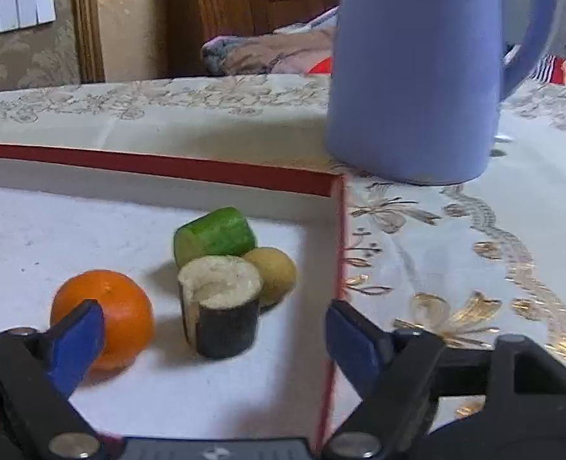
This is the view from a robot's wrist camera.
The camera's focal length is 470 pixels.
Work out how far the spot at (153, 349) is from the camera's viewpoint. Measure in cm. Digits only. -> 20.3
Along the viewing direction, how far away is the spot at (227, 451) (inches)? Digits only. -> 2.3
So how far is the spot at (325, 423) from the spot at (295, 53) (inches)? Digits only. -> 40.2
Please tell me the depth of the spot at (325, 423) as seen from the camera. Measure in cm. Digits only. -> 14.4
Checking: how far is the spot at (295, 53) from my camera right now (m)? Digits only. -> 1.052
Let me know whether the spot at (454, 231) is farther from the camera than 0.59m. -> nope
